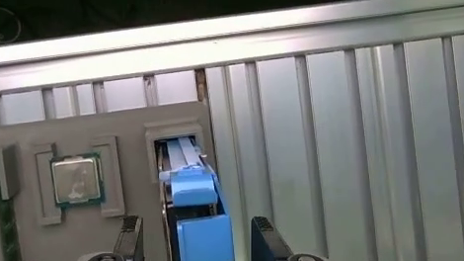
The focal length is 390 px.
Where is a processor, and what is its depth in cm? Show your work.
Pixel: (76, 180)
Edges: (52, 182), (101, 177)
Apparent size = √((101 - 52)² + (182 - 177)²) = 49 px
Actual size ≈ 3.6 cm
Depth = focal length × actual size / apparent size = 390 × 3.6 / 49 = 28.7 cm
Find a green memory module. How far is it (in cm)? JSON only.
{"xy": [10, 228], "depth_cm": 28.0}
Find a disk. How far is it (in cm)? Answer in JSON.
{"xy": [190, 187], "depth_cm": 14.6}
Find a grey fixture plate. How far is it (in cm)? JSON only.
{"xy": [121, 125], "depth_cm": 29.3}
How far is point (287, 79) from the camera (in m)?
0.30
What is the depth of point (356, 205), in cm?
30.7
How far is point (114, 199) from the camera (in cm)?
28.5
